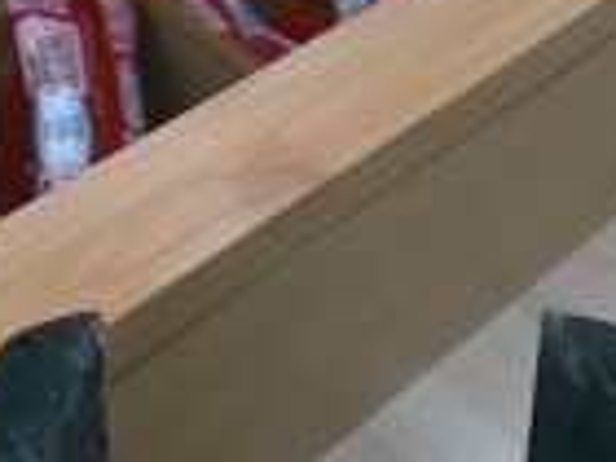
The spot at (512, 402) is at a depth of 0.213 m.
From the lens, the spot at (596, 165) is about 0.213 m away.
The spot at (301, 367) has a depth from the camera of 0.167 m.
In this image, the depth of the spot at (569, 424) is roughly 0.091 m.
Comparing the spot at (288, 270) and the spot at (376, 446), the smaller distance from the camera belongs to the spot at (288, 270).
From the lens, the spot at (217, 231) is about 0.128 m away.
